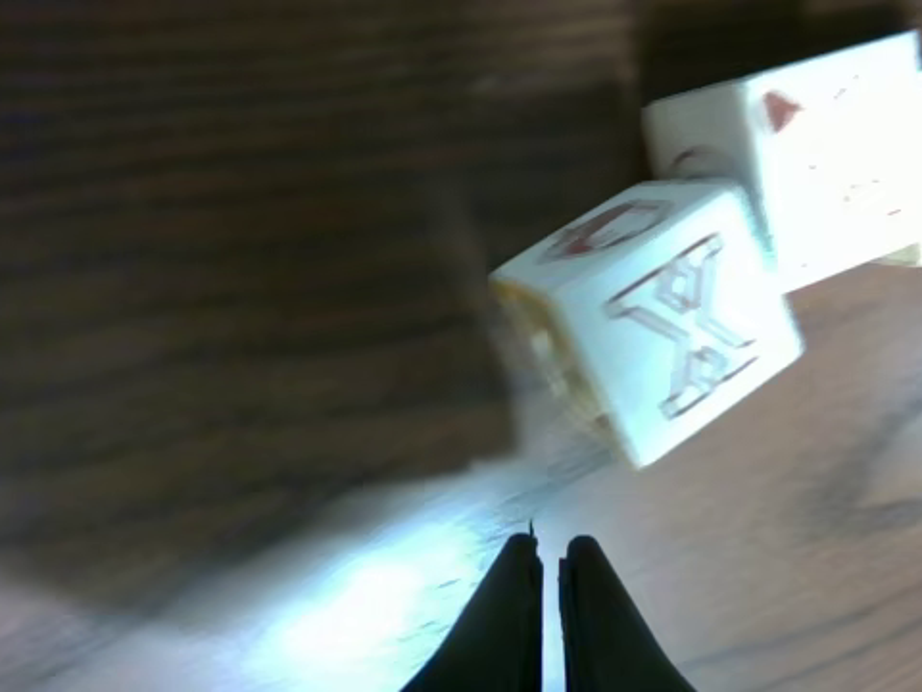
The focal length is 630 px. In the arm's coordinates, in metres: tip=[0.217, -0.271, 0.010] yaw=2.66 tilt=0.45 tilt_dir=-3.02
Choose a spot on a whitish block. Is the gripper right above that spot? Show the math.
Whitish block: at (805, 127)
Where the gripper would land: (503, 507)
Gap right in the picture ≈ 0.035 m
Gap up in the picture ≈ 0.065 m
Picture right, in the arm's axes = (cos(yaw), sin(yaw)) = (cos(2.66), sin(2.66)) = (-0.886, 0.463)
Picture up, in the arm's axes = (-sin(yaw), cos(yaw)) = (-0.463, -0.886)
Move = gap right * picture right + gap up * picture up = 0.035 * (-0.886, 0.463) + 0.065 * (-0.463, -0.886) = (-0.061, -0.041) m
Goal = tip + move = (0.217, -0.271) + (-0.061, -0.041) = (0.156, -0.312) m
Distance to move = sqrt((-0.061)^2 + (-0.041)^2) = 0.073 m
Lined up (within 0.02 m)? 0.073 >= 0.02, so no
